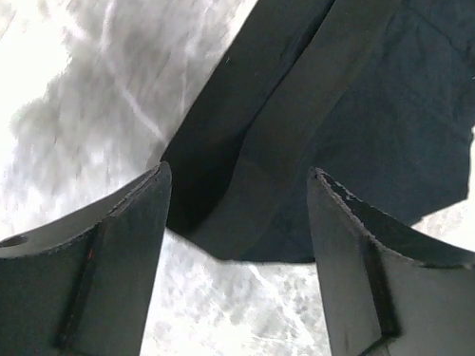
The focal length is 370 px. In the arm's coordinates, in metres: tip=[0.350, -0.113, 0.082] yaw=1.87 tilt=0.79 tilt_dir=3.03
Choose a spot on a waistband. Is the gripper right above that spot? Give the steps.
Waistband: at (331, 71)
Going straight down, the gripper lands at: (200, 143)
Error right in the image ≈ 0.075 m
Error up in the image ≈ 0.041 m
Image right, in the arm's axes = (cos(yaw), sin(yaw)) = (cos(1.87), sin(1.87)) = (-0.295, 0.956)
Image up, in the arm's axes = (-sin(yaw), cos(yaw)) = (-0.956, -0.295)
Move = error right × image right + error up × image up = 0.075 × (-0.295, 0.956) + 0.041 × (-0.956, -0.295) = (-0.061, 0.060) m
Goal = tip + move = (0.350, -0.113) + (-0.061, 0.060) = (0.289, -0.053) m
Length of the move = √((-0.061)² + 0.060²) = 0.086 m
Lined up (within 0.02 m)? 0.086 ≥ 0.02, so no
